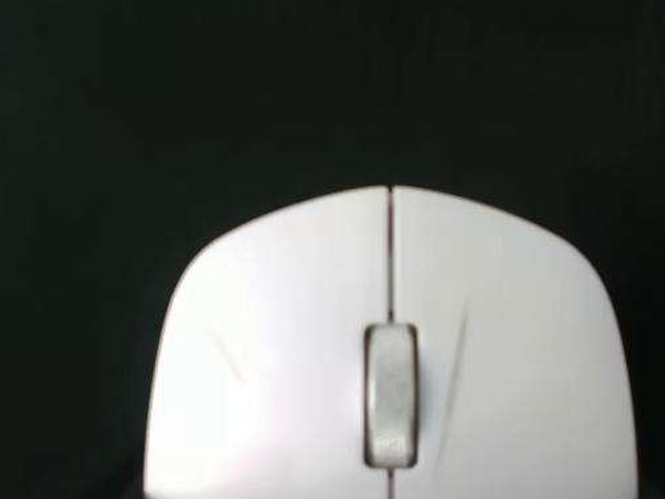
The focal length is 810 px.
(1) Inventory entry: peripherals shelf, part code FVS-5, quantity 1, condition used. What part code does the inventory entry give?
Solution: FVS-5
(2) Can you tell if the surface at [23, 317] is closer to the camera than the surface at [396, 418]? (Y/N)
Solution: N
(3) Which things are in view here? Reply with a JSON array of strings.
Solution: ["computer mouse", "dark surface"]
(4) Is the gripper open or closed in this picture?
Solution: No gripper fingers can be made out in the photo, so it can't be told whether it is open or closed.
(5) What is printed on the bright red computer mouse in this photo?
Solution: The mouse is white, not red, with no print visible.
